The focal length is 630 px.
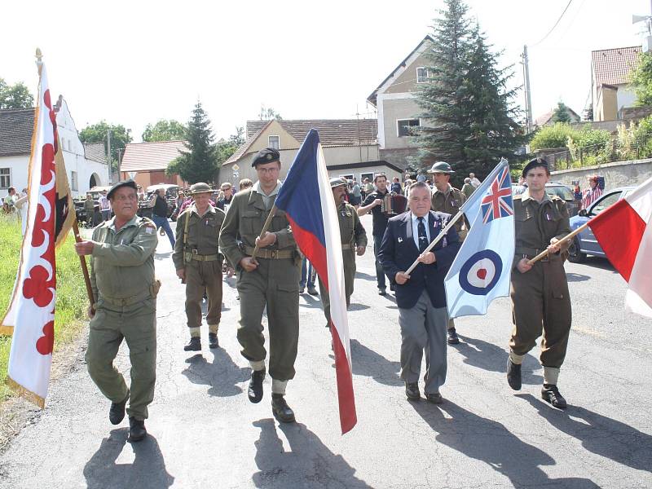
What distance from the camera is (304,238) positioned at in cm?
475

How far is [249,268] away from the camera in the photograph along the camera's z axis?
533 centimetres

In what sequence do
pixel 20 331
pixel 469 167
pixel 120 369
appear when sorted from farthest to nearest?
pixel 469 167 > pixel 120 369 > pixel 20 331

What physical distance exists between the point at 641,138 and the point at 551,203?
885 inches

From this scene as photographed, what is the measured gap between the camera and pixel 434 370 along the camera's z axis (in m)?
5.61

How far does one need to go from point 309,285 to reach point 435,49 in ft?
87.4

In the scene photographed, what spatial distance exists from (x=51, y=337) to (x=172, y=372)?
9.24 ft

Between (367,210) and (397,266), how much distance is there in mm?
4403

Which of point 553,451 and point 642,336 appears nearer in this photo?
point 553,451

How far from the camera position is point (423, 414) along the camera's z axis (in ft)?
17.6

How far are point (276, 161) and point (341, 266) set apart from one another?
1.46 meters

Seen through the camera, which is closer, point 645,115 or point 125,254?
point 125,254

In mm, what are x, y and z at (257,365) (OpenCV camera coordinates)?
(-606, 1065, 5570)

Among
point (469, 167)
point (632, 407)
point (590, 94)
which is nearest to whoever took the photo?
point (632, 407)

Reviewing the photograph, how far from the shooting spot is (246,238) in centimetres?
554

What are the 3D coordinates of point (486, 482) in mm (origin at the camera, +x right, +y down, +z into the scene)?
(1035, 1532, 4070)

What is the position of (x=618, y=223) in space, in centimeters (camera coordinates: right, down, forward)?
(230, -16, 499)

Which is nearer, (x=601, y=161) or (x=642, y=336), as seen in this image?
(x=642, y=336)

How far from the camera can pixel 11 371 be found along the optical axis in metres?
4.16

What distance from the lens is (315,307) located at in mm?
10336

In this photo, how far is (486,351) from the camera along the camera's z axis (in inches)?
288

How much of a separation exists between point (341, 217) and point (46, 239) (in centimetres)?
471

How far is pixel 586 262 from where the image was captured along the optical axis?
48.4ft
